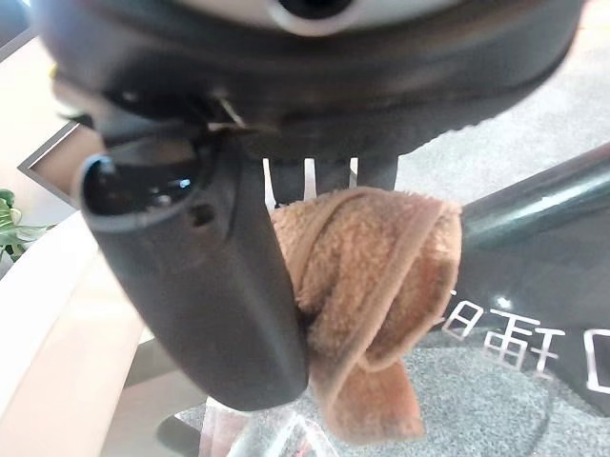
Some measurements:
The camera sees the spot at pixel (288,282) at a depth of 75 mm.
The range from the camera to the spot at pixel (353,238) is 75 mm.
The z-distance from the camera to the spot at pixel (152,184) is 55 mm.
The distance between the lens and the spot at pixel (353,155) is 68 mm.
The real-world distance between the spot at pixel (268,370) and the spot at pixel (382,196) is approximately 56 mm.
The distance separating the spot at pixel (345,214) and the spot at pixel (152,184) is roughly 46 mm.
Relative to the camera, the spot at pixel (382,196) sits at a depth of 78 mm.
